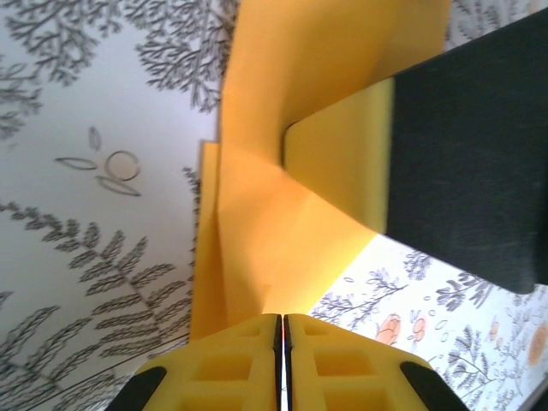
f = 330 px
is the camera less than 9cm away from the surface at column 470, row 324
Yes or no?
No
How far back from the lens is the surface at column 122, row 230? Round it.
I'd say 8cm.
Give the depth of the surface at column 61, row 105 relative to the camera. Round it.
About 7cm.
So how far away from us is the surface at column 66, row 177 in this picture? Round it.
Roughly 7cm.
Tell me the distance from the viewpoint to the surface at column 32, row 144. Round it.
Approximately 7cm.
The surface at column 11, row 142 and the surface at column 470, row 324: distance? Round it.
That's roughly 24cm.
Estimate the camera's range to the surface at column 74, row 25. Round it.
About 7cm from the camera.
